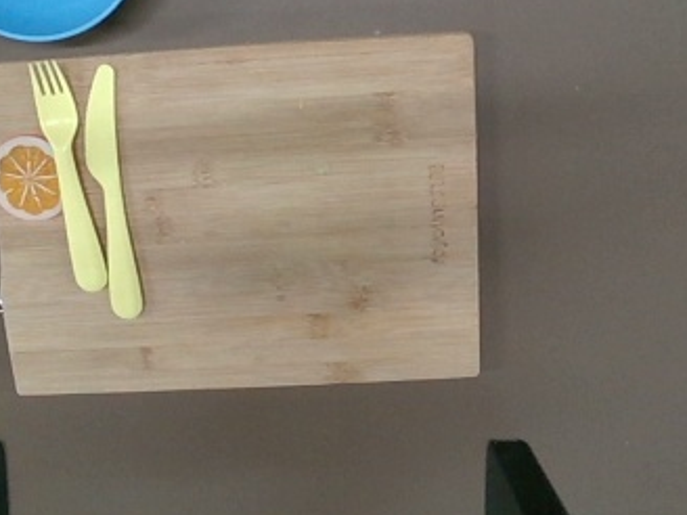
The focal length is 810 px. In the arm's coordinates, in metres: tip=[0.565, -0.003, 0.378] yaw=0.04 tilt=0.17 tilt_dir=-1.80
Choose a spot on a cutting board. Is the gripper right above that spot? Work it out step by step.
Cutting board: at (300, 174)
Spot straight below the gripper: (311, 100)
Gap right in the image ~ -0.008 m
Gap up in the image ~ -0.049 m
Image right, in the arm's axes = (cos(yaw), sin(yaw)) = (cos(0.04), sin(0.04)) = (0.999, 0.040)
Image up, in the arm's axes = (-sin(yaw), cos(yaw)) = (-0.040, 0.999)
Move = gap right * image right + gap up * image up = -0.008 * (0.999, 0.040) + (-0.049) * (-0.040, 0.999) = (-0.006, -0.049) m
Goal = tip + move = (0.565, -0.003) + (-0.006, -0.049) = (0.559, -0.052) m
Distance to move = sqrt((-0.006)**2 + (-0.049)**2) = 0.049 m
Lined up (within 0.02 m)? 0.049 >= 0.02, so no
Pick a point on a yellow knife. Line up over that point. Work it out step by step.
Yellow knife: at (99, 122)
Spot straight below the gripper: (311, 100)
Gap right in the image ~ -0.140 m
Gap up in the image ~ -0.012 m
Image right, in the arm's axes = (cos(yaw), sin(yaw)) = (cos(0.04), sin(0.04)) = (0.999, 0.040)
Image up, in the arm's axes = (-sin(yaw), cos(yaw)) = (-0.040, 0.999)
Move = gap right * image right + gap up * image up = -0.140 * (0.999, 0.040) + (-0.012) * (-0.040, 0.999) = (-0.139, -0.018) m
Goal = tip + move = (0.565, -0.003) + (-0.139, -0.018) = (0.426, -0.021) m
Distance to move = sqrt((-0.139)**2 + (-0.018)**2) = 0.140 m
Already lined up (within 0.02 m)? 0.140 >= 0.02, so no
